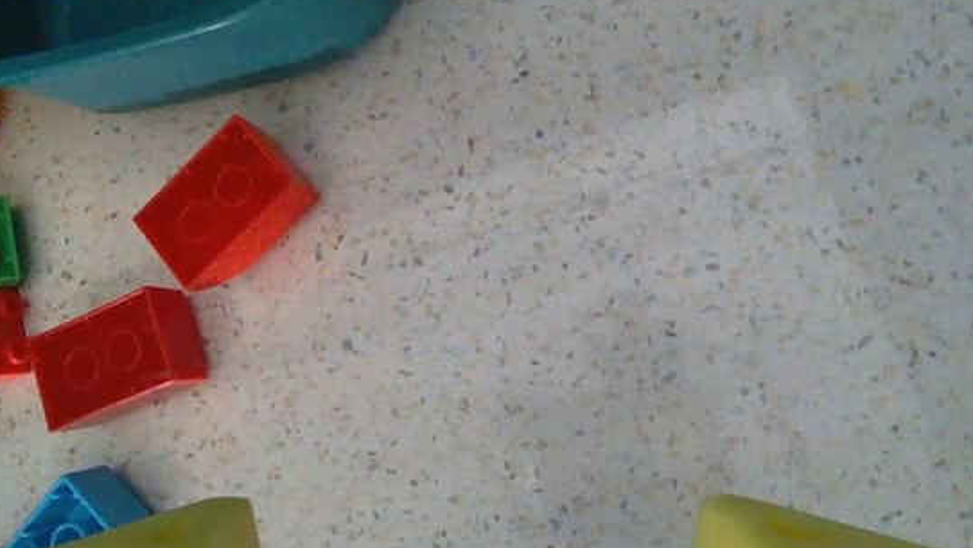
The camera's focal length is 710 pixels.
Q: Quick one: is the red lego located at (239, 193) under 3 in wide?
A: Yes.
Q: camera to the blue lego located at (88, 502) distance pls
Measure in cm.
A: 21.4 cm.
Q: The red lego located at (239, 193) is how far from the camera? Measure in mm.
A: 215 mm.
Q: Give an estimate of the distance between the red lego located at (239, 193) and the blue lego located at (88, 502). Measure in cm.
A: 10.5 cm.
